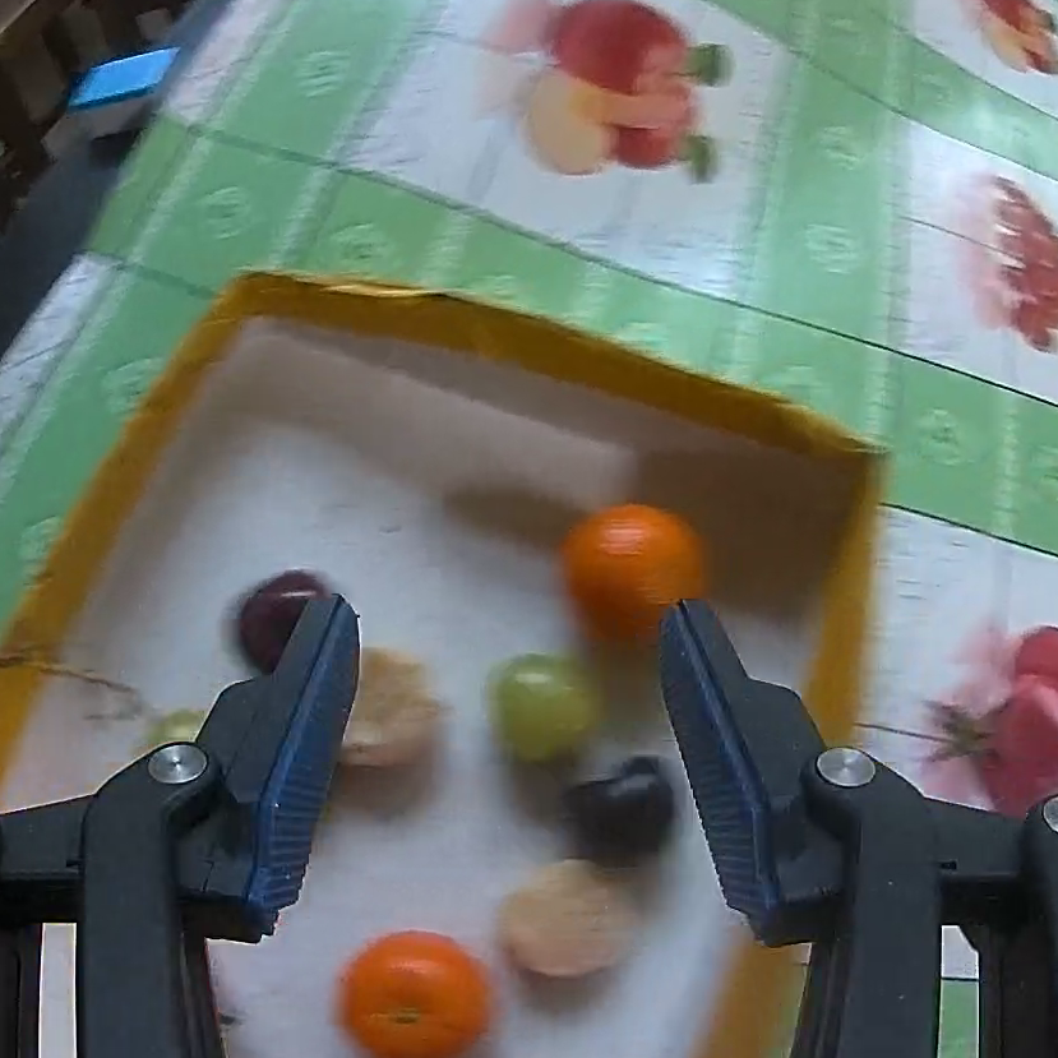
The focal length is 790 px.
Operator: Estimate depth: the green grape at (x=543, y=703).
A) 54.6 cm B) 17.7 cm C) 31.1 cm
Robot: B) 17.7 cm
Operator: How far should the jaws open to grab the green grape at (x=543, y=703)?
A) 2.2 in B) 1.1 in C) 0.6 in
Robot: B) 1.1 in
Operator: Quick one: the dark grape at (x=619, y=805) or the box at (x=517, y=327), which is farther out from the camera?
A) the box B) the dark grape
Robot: A) the box
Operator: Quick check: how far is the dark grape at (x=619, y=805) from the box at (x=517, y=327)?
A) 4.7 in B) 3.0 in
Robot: A) 4.7 in
